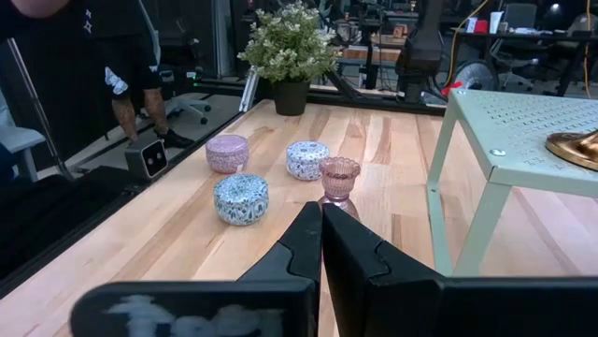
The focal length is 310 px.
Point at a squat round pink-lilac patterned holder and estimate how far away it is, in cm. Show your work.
Location: (227, 149)
Endpoints: (206, 156), (247, 152)
Size in pixels = √((247 − 206)² + (156 − 152)²) = 41 px
Real size ≈ 5.8 cm
Depth = focal length × real size / size in pixels = 310 × 5.8 / 41 = 43.9 cm
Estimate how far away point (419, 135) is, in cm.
59.8
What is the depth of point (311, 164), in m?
0.417
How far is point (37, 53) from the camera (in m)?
2.023
